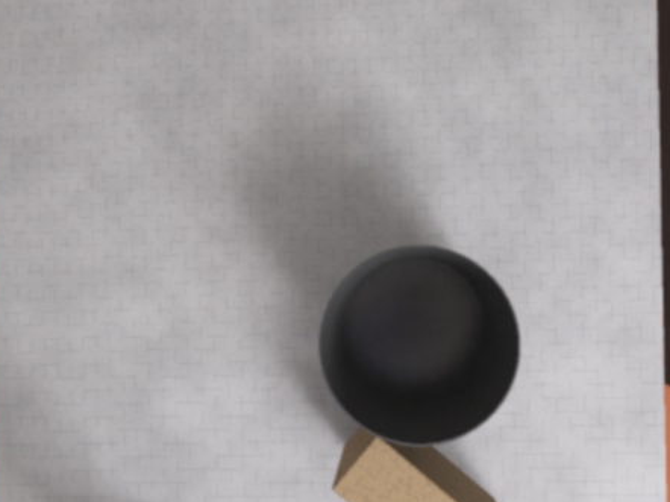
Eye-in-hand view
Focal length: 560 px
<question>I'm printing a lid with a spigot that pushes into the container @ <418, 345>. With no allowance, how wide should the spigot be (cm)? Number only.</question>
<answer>11.5</answer>
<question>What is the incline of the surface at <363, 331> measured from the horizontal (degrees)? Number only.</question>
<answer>0</answer>
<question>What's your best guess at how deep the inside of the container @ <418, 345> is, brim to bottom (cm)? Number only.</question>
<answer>9.8</answer>
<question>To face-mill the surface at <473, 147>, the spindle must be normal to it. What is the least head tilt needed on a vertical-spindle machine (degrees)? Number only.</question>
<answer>0</answer>
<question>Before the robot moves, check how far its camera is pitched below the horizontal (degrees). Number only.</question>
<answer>84</answer>
